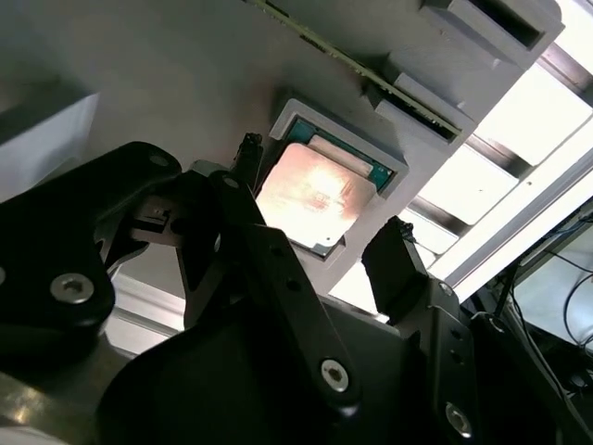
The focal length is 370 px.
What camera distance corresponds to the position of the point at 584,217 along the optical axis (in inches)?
35.12

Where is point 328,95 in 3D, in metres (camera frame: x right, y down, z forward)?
(0.013, -0.050, 0.146)

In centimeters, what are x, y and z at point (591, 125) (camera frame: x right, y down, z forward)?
(12.9, -4.1, 15.8)

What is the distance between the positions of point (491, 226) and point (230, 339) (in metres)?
0.17

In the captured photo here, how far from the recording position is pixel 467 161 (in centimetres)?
16.9

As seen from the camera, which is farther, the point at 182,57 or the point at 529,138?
the point at 529,138

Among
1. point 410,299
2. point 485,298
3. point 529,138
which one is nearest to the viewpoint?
point 410,299

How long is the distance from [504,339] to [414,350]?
32 millimetres

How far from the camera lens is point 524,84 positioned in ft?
0.49

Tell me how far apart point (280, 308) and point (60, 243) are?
0.04 meters

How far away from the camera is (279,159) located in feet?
0.48

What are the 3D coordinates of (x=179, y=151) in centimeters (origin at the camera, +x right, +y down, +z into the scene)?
(-5.1, -3.0, 16.2)

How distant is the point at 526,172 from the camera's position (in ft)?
0.57

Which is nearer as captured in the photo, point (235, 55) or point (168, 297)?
point (235, 55)

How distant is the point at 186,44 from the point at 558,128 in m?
0.16

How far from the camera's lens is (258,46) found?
0.450 ft

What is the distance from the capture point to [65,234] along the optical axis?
0.07 metres

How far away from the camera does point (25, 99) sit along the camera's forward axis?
15.1cm

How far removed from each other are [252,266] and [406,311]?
0.06m

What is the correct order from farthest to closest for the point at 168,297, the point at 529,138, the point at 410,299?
the point at 168,297
the point at 529,138
the point at 410,299

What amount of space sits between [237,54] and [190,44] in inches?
0.71

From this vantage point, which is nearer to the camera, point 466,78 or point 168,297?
point 466,78

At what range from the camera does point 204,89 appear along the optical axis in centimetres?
14.6
